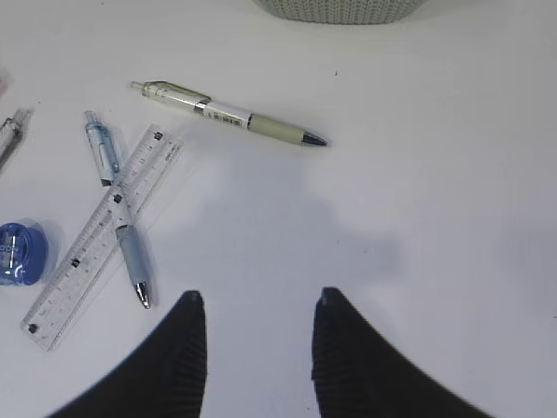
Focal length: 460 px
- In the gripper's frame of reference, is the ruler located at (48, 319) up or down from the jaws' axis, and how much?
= 4.6 inches down
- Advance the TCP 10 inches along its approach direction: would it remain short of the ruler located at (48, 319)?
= no
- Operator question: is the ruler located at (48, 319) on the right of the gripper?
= no
